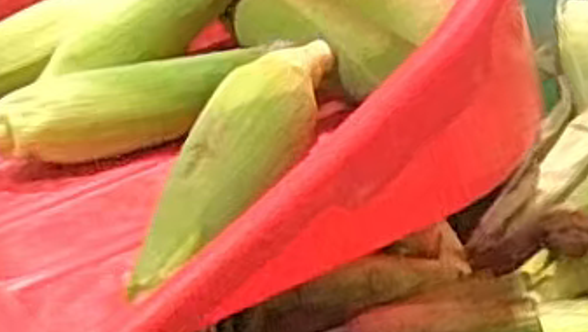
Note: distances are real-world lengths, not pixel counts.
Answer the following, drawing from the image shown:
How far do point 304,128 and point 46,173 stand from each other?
0.186 m

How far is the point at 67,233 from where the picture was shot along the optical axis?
0.651 metres

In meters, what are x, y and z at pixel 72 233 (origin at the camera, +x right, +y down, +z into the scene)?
(-0.139, 0.042, 0.651)

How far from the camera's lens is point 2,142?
0.686 meters

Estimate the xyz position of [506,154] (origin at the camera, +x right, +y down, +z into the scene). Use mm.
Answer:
(134, -8, 677)

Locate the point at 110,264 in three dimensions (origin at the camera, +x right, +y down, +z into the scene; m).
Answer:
(-0.109, 0.059, 0.620)

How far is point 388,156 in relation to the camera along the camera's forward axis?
1.656 feet

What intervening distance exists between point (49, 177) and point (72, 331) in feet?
0.554

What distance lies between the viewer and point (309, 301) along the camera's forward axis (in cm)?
63.9

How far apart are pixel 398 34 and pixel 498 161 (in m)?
0.137

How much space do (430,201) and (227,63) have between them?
20.9cm

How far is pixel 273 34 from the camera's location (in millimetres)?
771

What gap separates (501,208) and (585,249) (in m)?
0.104

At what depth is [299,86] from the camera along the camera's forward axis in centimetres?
68.2

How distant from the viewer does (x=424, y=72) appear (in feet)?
1.654

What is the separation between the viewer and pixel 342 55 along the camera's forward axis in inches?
29.38

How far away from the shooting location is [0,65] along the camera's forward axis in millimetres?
774
